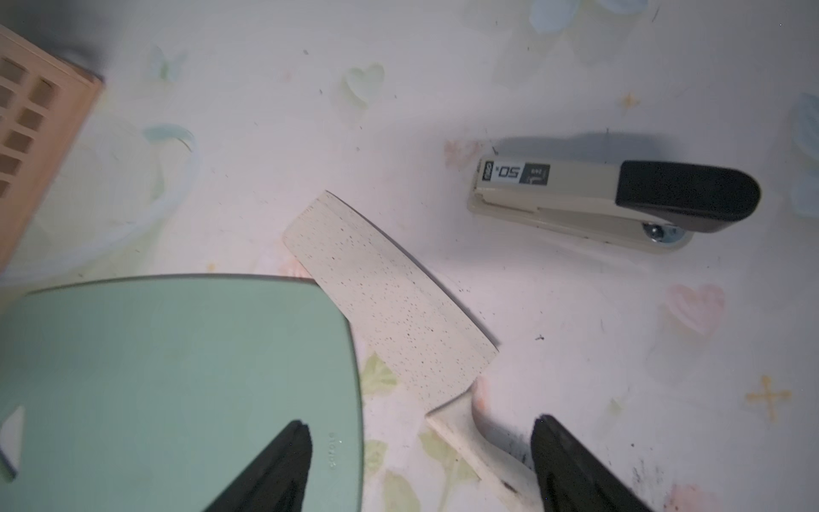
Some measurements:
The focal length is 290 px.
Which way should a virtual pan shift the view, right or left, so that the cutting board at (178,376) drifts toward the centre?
left
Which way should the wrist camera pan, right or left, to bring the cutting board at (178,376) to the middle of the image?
left
